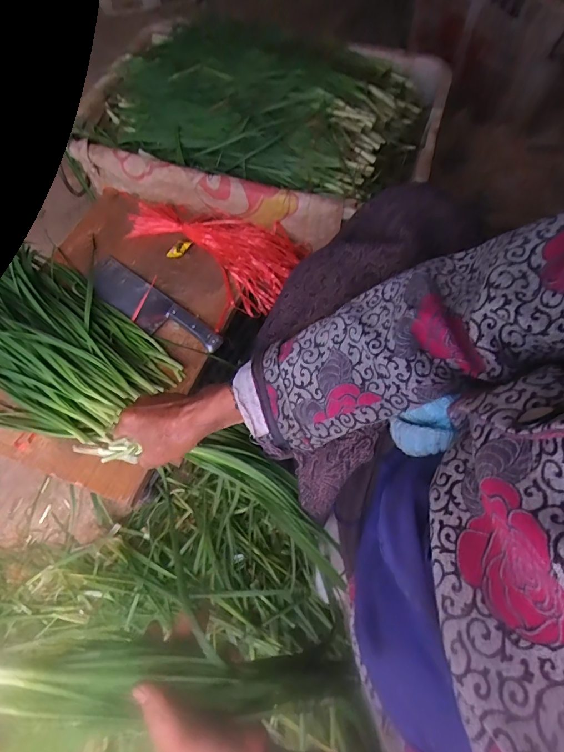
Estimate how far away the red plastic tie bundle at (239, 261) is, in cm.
73.5
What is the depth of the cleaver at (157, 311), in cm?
67.5
